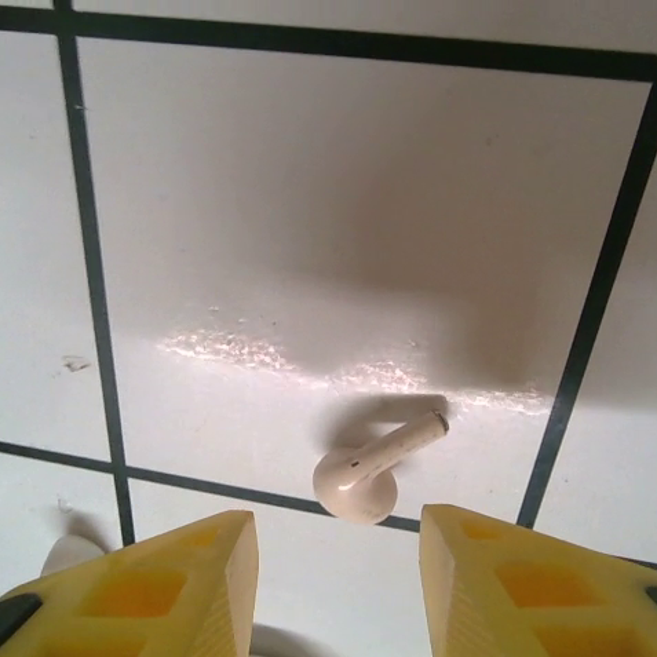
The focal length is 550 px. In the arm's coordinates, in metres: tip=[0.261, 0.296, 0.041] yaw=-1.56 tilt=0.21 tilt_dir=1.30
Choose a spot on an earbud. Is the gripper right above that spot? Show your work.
Earbud: pixel (354, 481)
Where the gripper would land: (354, 466)
Gap right in the image ≈ 0.000 m
Gap up in the image ≈ -0.002 m
Image right, in the arm's axes = (cos(yaw), sin(yaw)) = (cos(-1.56), sin(-1.56)) = (0.011, -1.000)
Image up, in the arm's axes = (-sin(yaw), cos(yaw)) = (1.000, 0.011)
Move = gap right * image right + gap up * image up = 0.000 * (0.011, -1.000) + (-0.002) * (1.000, 0.011) = (-0.002, 0.000) m
New position = tip + move = (0.261, 0.296) + (-0.002, 0.000) = (0.259, 0.296) m
Length of the move = sqrt((-0.002)^2 + 0.000^2) = 0.002 m
Lined up (within 0.02 m)? 0.002 < 0.02, so yes
